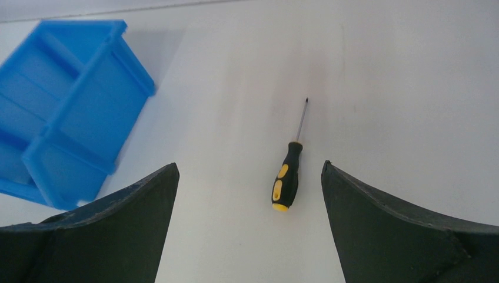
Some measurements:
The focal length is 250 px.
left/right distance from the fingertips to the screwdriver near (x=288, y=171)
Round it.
0.04 m right
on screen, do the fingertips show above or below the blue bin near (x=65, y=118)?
below
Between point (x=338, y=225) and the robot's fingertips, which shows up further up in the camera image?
the robot's fingertips
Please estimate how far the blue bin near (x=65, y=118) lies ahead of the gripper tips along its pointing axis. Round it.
approximately 0.11 m
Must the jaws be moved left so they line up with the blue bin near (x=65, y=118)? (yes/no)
yes
